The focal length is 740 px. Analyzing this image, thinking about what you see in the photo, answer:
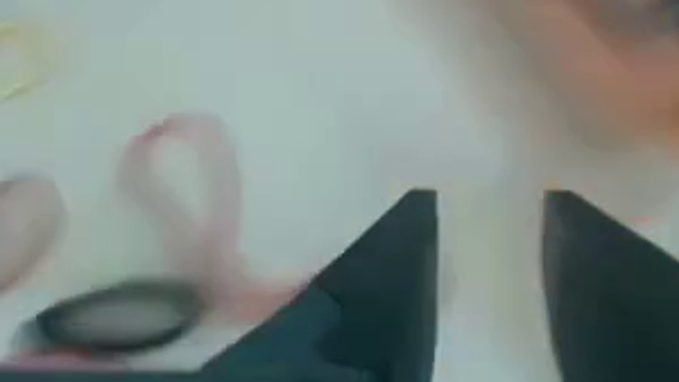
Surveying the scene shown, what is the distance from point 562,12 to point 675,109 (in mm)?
54

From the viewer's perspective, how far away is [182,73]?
0.277 m

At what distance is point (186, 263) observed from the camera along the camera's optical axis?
28.0 centimetres

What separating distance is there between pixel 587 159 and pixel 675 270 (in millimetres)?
194

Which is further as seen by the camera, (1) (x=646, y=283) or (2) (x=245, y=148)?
(2) (x=245, y=148)

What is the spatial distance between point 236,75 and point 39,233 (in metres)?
0.093

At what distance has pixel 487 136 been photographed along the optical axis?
26.7cm

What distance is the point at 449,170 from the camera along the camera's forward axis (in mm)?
269

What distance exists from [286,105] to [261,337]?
21.2 centimetres

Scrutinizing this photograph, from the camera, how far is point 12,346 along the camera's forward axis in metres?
0.287

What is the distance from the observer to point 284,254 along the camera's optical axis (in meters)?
0.276

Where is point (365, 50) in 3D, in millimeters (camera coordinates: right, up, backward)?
(10, 52, -270)

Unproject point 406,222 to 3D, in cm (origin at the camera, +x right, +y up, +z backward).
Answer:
(0.9, -0.4, -9.3)

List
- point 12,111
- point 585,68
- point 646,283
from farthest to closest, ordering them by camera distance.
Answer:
point 12,111 → point 585,68 → point 646,283

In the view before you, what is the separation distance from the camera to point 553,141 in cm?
26.4

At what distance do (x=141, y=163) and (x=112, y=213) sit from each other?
2.1 cm

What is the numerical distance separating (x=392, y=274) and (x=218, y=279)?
0.208m

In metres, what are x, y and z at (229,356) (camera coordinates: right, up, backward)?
(-0.009, -0.014, -0.065)

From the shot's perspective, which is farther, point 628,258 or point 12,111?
point 12,111

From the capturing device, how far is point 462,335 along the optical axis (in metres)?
0.271

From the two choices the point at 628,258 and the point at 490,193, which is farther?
the point at 490,193

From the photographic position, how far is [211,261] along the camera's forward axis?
0.279m

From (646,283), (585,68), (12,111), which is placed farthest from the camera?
(12,111)
